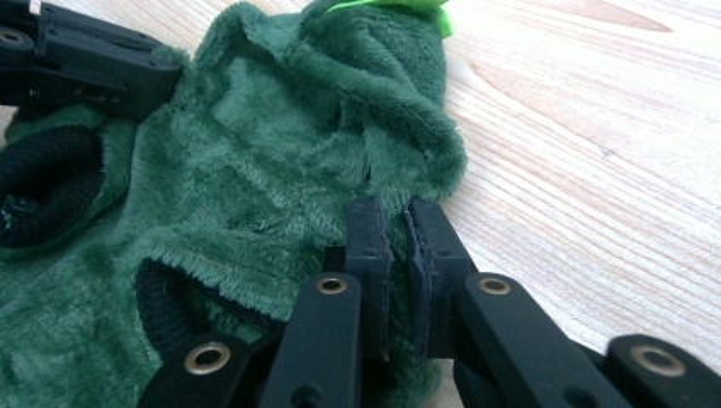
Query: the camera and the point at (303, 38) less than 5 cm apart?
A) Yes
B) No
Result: B
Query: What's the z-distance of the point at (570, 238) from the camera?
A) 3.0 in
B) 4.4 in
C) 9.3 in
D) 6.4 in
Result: B
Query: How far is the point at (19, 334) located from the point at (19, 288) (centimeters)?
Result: 1.6 cm
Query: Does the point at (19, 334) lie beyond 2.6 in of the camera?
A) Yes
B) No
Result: A
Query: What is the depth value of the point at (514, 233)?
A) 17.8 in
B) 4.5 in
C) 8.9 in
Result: B
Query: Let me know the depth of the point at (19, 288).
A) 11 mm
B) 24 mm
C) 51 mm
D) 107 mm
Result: D
